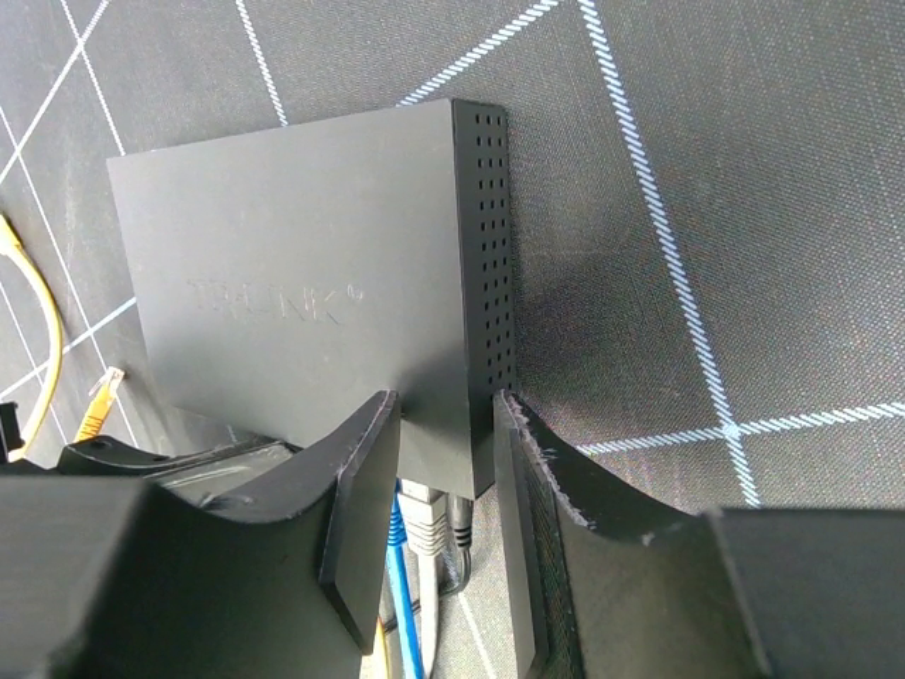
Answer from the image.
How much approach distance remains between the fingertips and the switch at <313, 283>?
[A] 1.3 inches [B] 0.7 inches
A
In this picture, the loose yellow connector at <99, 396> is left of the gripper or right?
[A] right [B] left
B
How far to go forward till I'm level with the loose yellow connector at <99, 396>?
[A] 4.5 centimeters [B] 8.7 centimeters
B
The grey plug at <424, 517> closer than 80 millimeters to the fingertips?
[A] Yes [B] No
A
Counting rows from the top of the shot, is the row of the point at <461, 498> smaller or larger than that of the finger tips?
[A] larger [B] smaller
A
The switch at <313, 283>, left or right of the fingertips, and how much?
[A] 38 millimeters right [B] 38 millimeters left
B
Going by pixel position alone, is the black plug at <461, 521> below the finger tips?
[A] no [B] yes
B
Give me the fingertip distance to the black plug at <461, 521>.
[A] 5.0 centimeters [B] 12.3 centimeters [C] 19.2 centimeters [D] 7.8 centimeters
A
